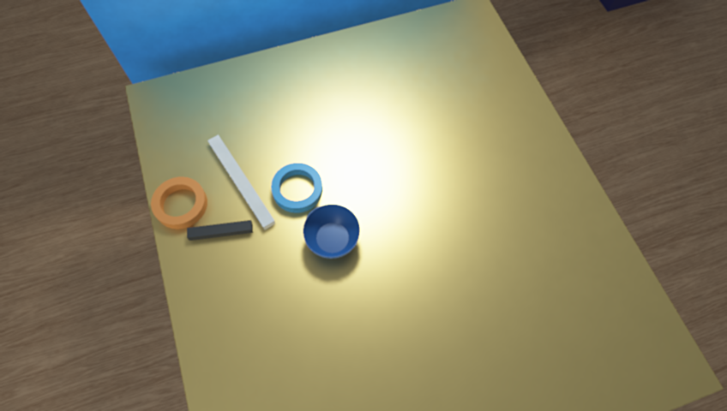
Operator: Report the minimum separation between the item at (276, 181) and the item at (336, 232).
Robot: 2.8 cm.
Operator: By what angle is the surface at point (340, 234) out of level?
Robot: 0°.
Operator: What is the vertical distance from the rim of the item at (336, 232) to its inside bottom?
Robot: 4.5 cm.
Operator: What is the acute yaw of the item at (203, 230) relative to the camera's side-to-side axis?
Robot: 8°.
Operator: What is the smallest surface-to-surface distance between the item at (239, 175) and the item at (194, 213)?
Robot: 6.5 cm.
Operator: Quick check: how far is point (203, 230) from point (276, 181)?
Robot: 18.4 cm.
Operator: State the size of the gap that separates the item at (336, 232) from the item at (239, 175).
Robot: 7.2 cm.
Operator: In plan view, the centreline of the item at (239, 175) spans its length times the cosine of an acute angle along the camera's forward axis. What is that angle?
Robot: 35°.
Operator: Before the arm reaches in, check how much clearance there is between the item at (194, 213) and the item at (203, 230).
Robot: 1.0 cm.
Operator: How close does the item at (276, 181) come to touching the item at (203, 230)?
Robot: 6.7 cm.
